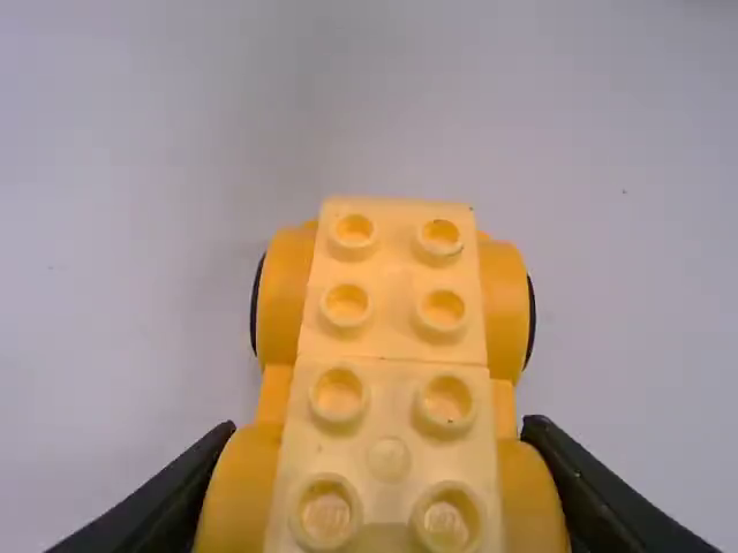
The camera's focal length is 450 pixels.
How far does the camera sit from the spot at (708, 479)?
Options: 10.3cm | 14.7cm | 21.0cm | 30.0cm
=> 10.3cm
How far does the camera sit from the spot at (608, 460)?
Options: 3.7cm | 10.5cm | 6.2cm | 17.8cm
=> 10.5cm
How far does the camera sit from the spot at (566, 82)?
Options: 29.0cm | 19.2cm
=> 19.2cm
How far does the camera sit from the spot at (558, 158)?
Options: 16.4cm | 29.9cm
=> 16.4cm
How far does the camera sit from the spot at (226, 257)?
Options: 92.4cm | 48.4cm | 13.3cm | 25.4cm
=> 13.3cm
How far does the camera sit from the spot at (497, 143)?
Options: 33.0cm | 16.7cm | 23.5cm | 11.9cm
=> 16.7cm
